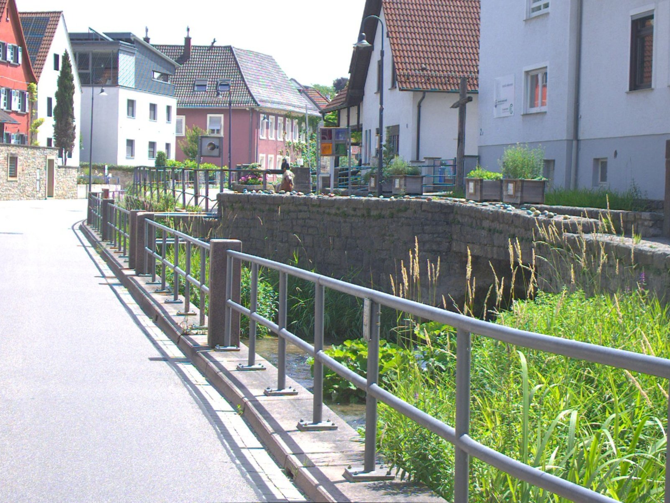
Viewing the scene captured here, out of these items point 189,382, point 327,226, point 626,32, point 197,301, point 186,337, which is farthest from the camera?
point 626,32

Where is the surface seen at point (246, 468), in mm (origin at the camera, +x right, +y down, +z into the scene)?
(-521, 1273, 8461)

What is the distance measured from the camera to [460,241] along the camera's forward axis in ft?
70.1

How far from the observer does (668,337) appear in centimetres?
1159

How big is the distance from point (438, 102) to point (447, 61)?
1.57m

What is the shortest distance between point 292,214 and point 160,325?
6.13 metres

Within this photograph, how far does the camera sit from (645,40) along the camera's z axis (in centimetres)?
3429

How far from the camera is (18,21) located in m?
79.3

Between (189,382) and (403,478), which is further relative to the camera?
(189,382)

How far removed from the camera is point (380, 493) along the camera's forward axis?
7554 millimetres

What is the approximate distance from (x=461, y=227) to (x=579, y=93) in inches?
685

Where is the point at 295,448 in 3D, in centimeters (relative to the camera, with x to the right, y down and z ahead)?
(-25, 121, 887)

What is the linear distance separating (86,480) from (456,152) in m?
44.9

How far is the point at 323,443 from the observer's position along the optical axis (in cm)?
909

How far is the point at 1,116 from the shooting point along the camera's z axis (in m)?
71.6

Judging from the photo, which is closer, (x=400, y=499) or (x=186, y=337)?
(x=400, y=499)

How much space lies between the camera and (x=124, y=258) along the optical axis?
30357 millimetres

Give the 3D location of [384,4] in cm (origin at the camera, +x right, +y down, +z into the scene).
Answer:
(198, -984, 5749)

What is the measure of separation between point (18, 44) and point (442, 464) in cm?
7518

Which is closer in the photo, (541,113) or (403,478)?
(403,478)

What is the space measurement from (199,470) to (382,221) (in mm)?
14141

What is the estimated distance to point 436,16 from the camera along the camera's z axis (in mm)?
53992

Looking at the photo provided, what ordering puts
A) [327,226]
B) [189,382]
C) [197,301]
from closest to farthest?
1. [189,382]
2. [197,301]
3. [327,226]
